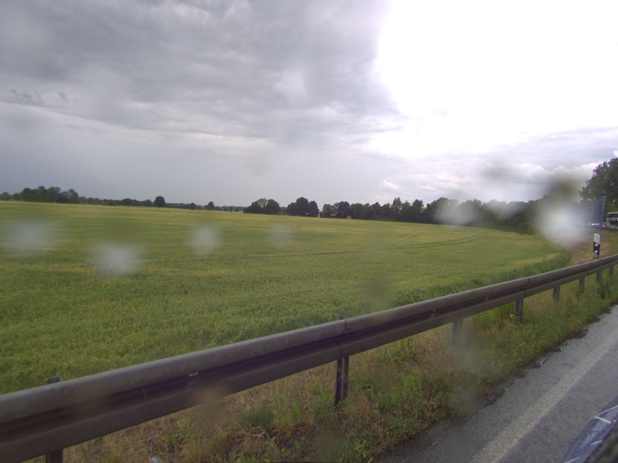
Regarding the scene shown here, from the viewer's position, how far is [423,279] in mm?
16494

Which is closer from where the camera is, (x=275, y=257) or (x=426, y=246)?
(x=275, y=257)

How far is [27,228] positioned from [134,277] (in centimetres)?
2889

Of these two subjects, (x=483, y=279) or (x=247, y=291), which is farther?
(x=483, y=279)

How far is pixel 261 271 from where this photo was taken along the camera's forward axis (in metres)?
17.1

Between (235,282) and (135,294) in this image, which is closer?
(135,294)

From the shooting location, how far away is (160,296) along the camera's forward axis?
11128 mm

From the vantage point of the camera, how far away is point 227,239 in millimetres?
37120

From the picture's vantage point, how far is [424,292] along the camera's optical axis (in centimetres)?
1328

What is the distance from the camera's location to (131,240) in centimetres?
2937

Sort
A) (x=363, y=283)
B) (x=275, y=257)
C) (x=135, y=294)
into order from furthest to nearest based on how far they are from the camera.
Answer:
(x=275, y=257) > (x=363, y=283) > (x=135, y=294)

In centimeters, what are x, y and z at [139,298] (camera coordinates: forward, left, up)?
(1084, 483, -183)

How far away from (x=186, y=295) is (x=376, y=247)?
25.7 metres

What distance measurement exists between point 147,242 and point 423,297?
2435 centimetres

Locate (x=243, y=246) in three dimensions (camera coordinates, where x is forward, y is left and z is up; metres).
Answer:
(29.42, 5.00, -1.13)

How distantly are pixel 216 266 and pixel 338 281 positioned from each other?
6.30 meters

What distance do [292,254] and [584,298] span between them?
19.2 metres

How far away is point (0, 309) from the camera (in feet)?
29.3

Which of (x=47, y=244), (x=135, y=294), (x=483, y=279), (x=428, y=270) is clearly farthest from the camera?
(x=47, y=244)

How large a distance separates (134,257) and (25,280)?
25.5 feet

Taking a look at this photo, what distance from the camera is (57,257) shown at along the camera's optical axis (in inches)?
696

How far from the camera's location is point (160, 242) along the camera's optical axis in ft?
99.5

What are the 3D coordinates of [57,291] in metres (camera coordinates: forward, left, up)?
(11.17, 7.44, -1.72)
